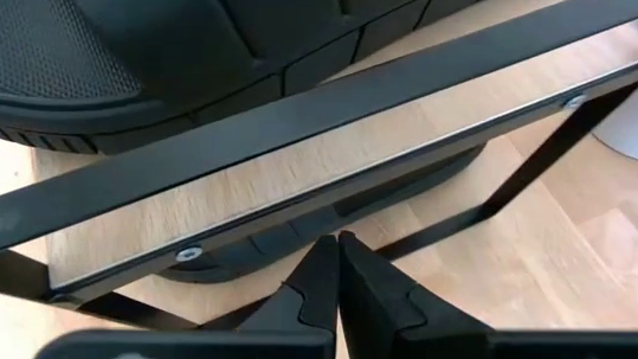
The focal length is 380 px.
What's the camera depth reading for the spot at pixel [230, 306]? In centimetres, please. Round it.
Answer: 23 cm
Compare the depth of the spot at pixel [220, 312] and the spot at pixel [553, 15]. Which is farther?
Answer: the spot at pixel [220, 312]
Measure how much further back the spot at pixel [413, 192] is relative to the spot at pixel [226, 85]. In centimetres, please. Round it.
Answer: 14 cm
Estimate the distance between the camera and the spot at pixel [413, 91]. In centimetres, please. Round it.
Answer: 9 cm
Range to the spot at pixel [498, 33]? In centimetres, please. Round it.
Answer: 10 cm
Tell me the distance between the spot at pixel [230, 306] and the spot at pixel [226, 85]. In centimetres, please. Round it.
Answer: 16 cm
